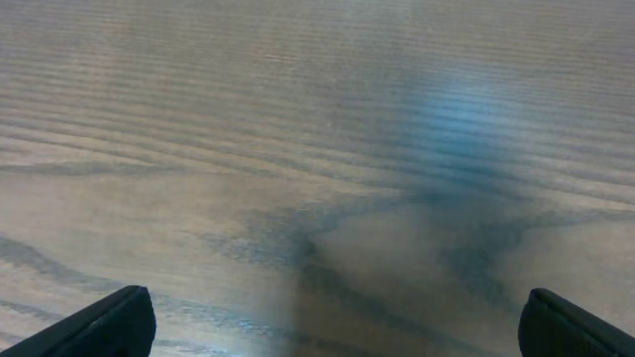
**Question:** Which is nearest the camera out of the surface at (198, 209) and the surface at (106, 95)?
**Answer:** the surface at (198, 209)

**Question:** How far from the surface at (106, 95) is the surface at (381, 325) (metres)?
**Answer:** 0.208 m

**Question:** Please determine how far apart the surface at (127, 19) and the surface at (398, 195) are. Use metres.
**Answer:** 0.217 m

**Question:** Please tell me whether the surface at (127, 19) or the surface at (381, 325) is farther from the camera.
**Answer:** the surface at (127, 19)

